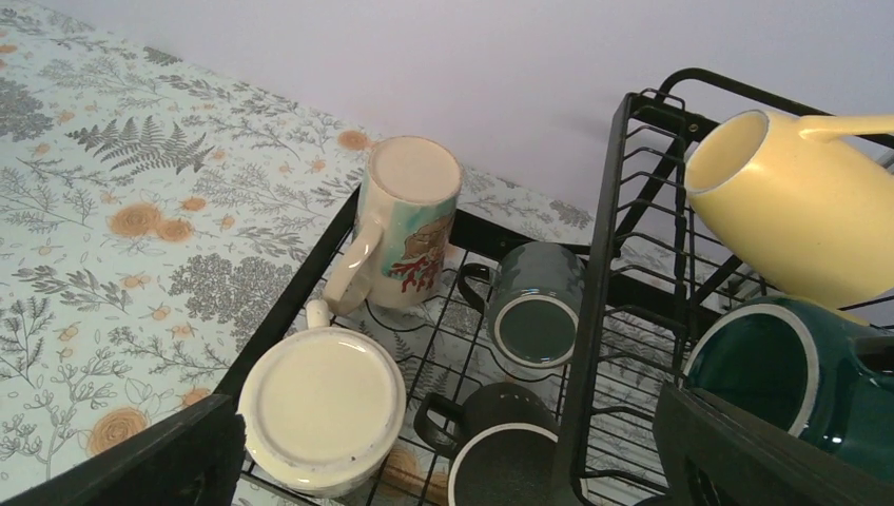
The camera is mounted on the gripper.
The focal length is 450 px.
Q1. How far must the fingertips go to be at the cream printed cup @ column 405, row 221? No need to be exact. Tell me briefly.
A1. The gap is 253 millimetres.

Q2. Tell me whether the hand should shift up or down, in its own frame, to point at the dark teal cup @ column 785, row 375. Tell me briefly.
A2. Move down.

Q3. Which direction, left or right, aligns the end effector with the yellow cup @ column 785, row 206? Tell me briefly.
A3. Right, I think.

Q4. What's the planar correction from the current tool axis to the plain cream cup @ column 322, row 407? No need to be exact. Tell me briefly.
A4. Shift 84 millimetres left and 133 millimetres down.

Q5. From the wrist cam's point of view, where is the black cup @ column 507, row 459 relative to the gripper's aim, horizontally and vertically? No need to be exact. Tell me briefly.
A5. Roughly 30 millimetres right and 151 millimetres down.

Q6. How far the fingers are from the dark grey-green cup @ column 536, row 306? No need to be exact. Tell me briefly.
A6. Around 279 millimetres, I'd say.

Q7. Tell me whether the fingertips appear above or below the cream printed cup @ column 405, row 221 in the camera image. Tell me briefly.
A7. In the camera image, the fingertips are below the cream printed cup @ column 405, row 221.

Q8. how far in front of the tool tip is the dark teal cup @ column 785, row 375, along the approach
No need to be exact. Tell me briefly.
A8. 61 millimetres more.

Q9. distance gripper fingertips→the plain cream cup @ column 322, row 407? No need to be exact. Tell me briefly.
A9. Around 210 millimetres to the plain cream cup @ column 322, row 407.

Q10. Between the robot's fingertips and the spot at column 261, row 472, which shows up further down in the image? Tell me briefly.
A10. In the image, the spot at column 261, row 472 appears further down.

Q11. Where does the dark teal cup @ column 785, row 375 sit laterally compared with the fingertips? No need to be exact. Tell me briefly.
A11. Just about 119 millimetres right.

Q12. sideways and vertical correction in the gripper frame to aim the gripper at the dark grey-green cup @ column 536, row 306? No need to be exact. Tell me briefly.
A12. Shift 62 millimetres right and 121 millimetres down.

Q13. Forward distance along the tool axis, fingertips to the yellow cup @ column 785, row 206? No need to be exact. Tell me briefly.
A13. 153 millimetres.

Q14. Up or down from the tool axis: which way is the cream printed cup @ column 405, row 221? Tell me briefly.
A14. Move the gripper down.

